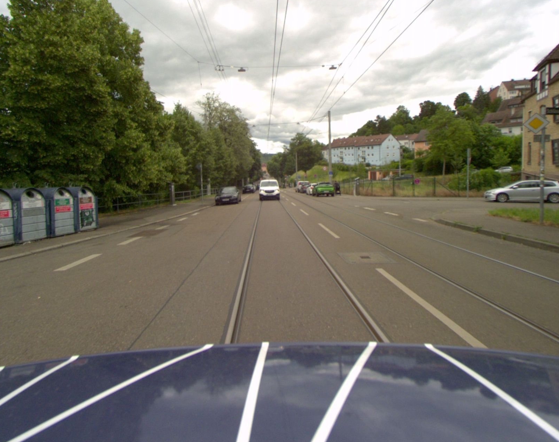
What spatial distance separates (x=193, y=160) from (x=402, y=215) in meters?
19.8

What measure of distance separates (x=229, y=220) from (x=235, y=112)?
138 feet

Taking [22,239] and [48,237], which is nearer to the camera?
[22,239]

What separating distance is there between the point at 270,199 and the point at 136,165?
44.3 feet

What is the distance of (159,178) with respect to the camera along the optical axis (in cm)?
2047

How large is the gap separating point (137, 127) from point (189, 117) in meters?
9.94

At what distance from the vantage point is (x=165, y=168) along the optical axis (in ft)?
71.6

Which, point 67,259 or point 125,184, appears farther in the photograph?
point 125,184

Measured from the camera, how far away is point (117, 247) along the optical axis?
939 cm

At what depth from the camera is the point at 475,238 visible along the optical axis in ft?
29.3

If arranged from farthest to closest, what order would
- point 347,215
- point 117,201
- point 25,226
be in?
1. point 117,201
2. point 347,215
3. point 25,226

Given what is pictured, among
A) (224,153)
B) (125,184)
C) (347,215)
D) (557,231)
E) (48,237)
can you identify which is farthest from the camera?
(224,153)

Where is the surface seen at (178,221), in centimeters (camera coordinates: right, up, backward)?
(-508, 1, -1573)

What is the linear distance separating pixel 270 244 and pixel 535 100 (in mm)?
32711

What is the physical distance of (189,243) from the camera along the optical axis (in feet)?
30.6

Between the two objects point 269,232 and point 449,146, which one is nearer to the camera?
point 269,232

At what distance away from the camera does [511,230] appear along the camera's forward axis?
9307 mm

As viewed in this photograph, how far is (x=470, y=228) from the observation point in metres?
9.97

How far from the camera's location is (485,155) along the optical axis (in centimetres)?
7221

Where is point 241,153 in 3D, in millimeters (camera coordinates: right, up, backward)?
(-6657, 11578, -53058)

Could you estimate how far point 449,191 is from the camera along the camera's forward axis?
1031 inches

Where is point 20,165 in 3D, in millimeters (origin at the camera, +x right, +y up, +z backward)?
(-10672, 2281, -12372)

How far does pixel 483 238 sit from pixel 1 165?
57.6 feet
